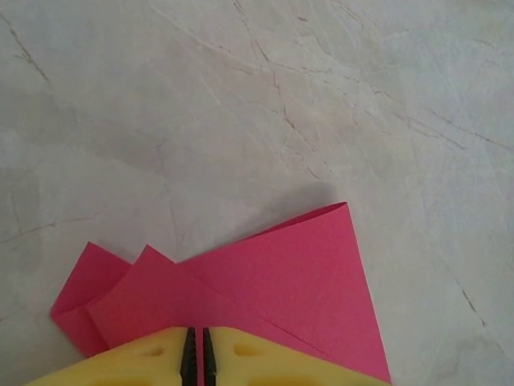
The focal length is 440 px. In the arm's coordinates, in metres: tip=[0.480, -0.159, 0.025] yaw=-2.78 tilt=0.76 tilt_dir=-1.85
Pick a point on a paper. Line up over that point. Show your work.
Paper: at (288, 285)
Where the gripper would land: (187, 344)
Error right in the picture: about 0.027 m
Error up in the picture: about 0.011 m
Picture right, in the arm's axes = (cos(yaw), sin(yaw)) = (cos(-2.78), sin(-2.78)) = (-0.935, -0.354)
Picture up, in the arm's axes = (-sin(yaw), cos(yaw)) = (0.354, -0.935)
Move = error right * picture right + error up * picture up = 0.027 * (-0.935, -0.354) + 0.011 * (0.354, -0.935) = (-0.021, -0.020) m
New position = tip + move = (0.480, -0.159) + (-0.021, -0.020) = (0.459, -0.179) m
Distance to move = sqrt((-0.021)^2 + (-0.020)^2) = 0.029 m
Already lined up (within 0.02 m)? 0.029 >= 0.02, so no
